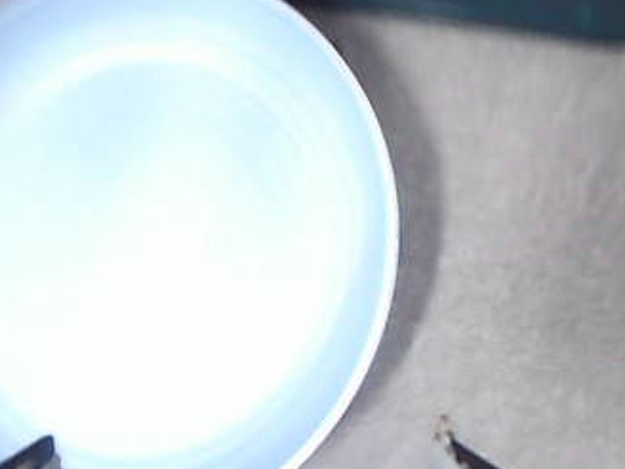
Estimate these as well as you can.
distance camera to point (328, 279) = 292 millimetres
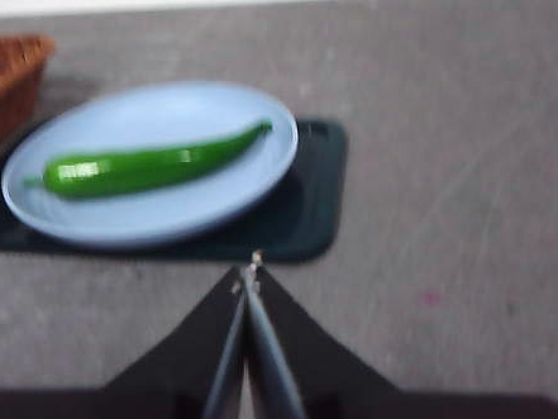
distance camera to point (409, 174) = 382 millimetres
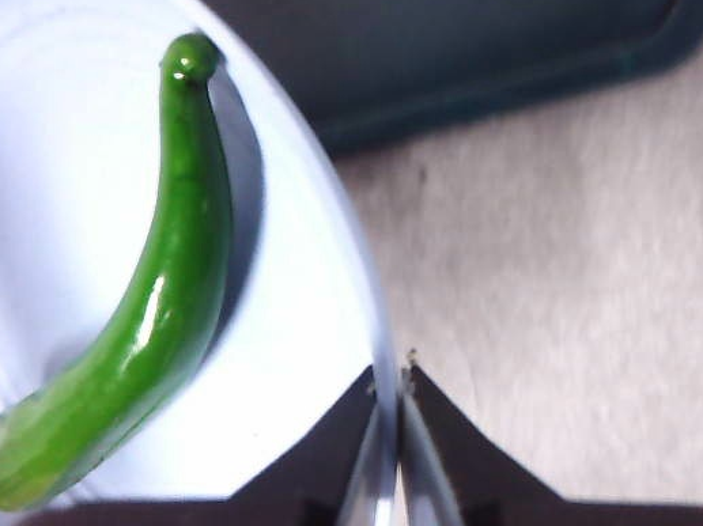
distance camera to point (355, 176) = 252 millimetres
